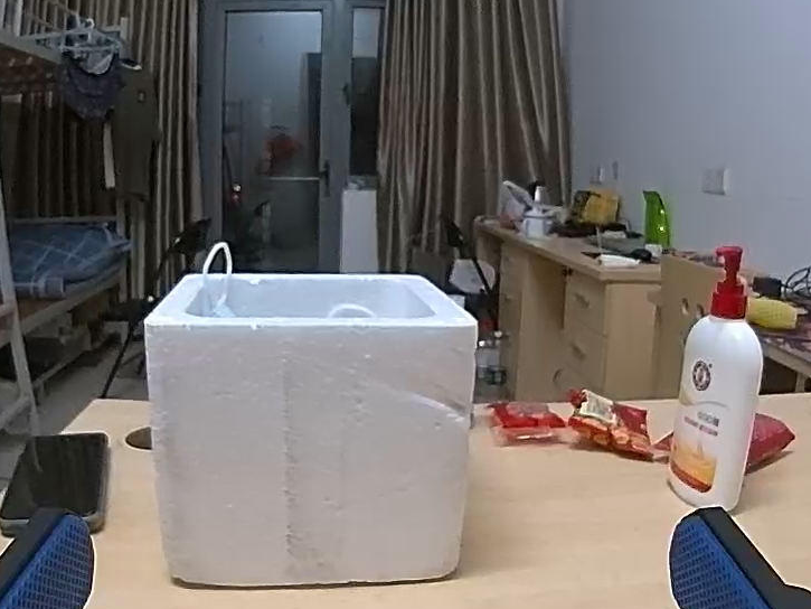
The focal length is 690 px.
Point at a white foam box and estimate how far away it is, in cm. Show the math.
Pixel: (309, 412)
Edges: (152, 429), (468, 429)
Apparent size = 468 − 152 = 316 px
Real size ≈ 17.2 cm
Depth = focal length × real size ÷ apparent size = 690 × 17.2 ÷ 316 = 37.6 cm
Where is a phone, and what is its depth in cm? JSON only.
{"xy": [60, 472], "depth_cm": 48.9}
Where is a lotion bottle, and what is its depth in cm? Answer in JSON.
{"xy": [719, 382], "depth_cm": 45.2}
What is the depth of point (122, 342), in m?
3.480
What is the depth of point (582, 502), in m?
0.497
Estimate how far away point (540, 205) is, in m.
3.065
